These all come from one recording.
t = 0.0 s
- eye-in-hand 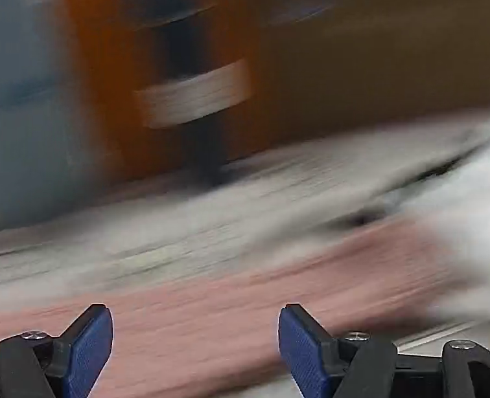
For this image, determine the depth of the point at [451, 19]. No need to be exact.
0.50 meters.
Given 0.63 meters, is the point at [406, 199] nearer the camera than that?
Yes.
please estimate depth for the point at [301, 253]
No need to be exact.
0.31 meters.
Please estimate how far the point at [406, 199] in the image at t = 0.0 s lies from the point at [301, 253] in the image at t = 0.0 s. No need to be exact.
0.08 meters.
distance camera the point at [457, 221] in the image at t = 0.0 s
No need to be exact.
0.27 meters.
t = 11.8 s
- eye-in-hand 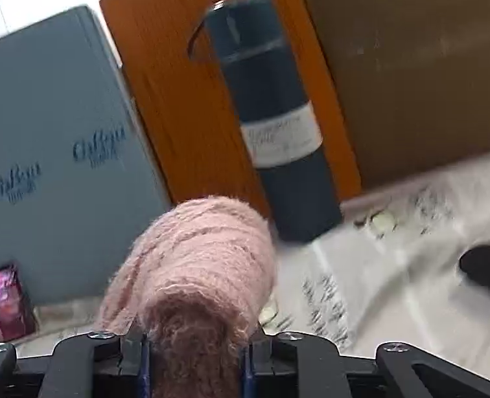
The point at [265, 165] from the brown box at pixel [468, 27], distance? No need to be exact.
0.26 meters.
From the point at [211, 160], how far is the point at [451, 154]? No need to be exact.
0.26 meters.
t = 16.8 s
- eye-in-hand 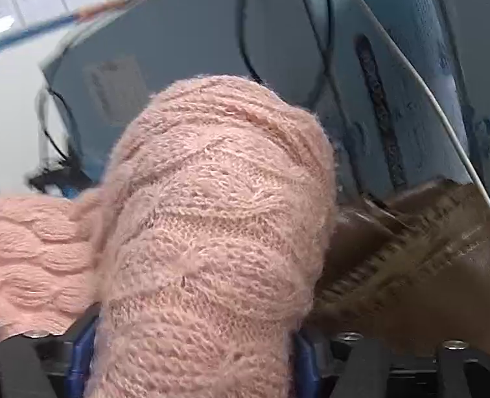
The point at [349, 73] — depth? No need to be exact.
0.28 meters.
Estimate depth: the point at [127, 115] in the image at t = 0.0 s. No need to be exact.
0.53 meters.
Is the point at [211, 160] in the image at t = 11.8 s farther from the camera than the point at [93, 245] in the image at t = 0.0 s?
Yes.
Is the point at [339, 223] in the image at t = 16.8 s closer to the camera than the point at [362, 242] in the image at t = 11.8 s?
Yes.
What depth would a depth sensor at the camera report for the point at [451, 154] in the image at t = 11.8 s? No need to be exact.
0.49 meters.
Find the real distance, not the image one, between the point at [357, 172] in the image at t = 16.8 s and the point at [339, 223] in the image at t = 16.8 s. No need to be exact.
0.08 meters.
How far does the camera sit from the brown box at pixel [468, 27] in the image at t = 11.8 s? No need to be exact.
0.44 meters.
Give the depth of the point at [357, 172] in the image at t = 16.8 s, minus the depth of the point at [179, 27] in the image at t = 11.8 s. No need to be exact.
-0.16 meters.
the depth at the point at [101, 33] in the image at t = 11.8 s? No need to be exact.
0.42 meters.
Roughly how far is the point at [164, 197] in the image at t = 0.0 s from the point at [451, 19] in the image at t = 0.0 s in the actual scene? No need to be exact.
0.38 meters.
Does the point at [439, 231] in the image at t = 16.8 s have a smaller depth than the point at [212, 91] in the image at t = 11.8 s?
Yes.
